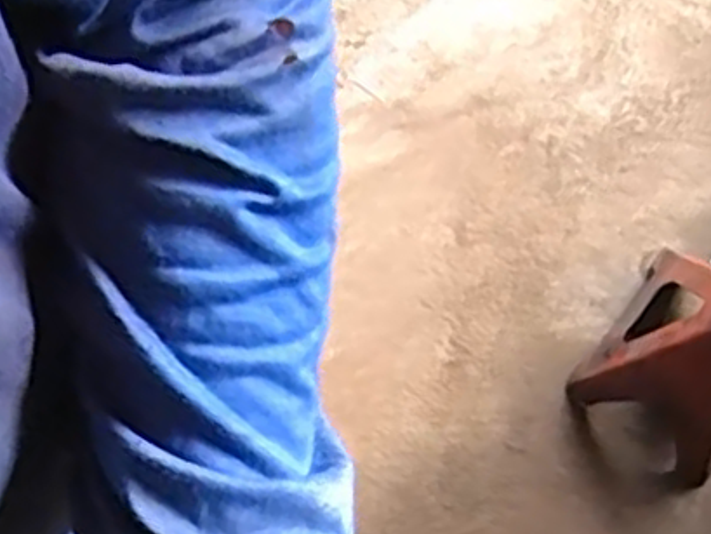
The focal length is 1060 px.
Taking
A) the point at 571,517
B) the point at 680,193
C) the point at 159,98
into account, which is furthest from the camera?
the point at 680,193

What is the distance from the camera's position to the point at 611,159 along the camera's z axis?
1606 mm

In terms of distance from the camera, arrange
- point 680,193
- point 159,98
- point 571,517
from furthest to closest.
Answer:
point 680,193 > point 571,517 > point 159,98

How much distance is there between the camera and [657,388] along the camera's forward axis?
4.522 ft

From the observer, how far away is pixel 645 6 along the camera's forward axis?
1703 millimetres

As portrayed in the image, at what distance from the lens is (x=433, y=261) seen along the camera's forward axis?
1.553m

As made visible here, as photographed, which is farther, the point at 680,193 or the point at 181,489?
the point at 680,193

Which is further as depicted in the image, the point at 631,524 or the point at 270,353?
the point at 631,524

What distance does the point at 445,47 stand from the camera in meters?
1.685

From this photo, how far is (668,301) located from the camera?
141.9cm

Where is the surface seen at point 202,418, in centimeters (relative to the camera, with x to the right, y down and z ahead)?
(-4.9, 4.8, 33.8)

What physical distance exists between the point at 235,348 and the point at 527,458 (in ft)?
3.846

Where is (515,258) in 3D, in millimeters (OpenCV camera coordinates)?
(232, -12, 1547)

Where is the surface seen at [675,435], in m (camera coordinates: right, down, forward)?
(0.428, 0.226, 1.418)

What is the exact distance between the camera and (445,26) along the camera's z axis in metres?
1.692

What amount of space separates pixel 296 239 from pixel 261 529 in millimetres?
96

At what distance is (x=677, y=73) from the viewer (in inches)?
64.82

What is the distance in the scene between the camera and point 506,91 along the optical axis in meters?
1.660

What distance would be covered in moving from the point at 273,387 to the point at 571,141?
1335mm

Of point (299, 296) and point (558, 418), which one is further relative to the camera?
point (558, 418)

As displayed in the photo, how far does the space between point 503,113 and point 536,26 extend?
0.587 feet

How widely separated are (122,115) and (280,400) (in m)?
0.105
